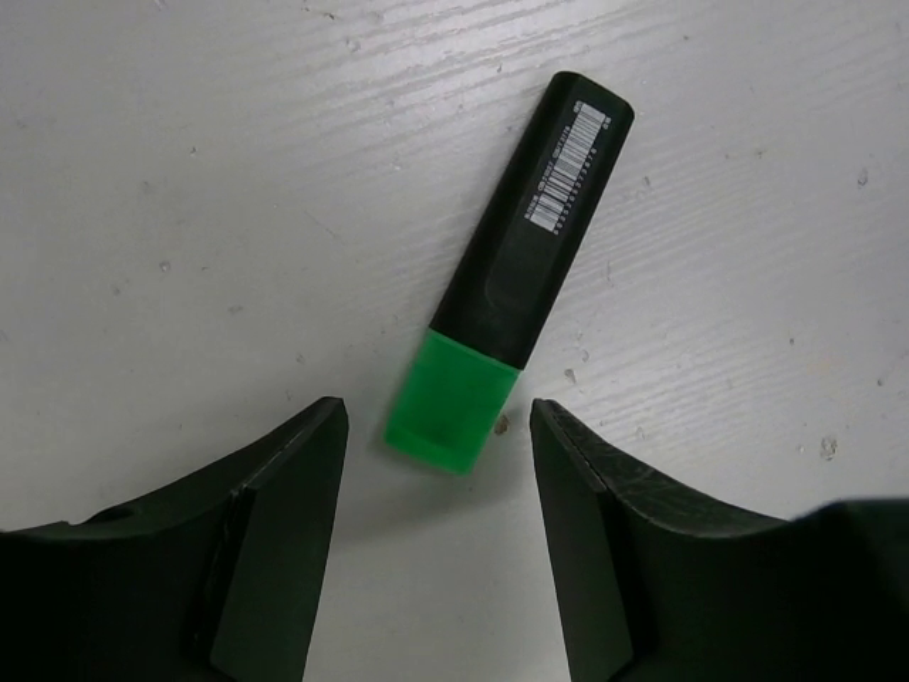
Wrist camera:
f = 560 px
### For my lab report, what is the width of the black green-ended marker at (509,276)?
Somewhere near 1.0 inches.

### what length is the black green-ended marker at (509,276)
Roughly 4.1 inches at its longest.

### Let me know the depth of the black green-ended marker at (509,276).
Depth: 5.5 inches.

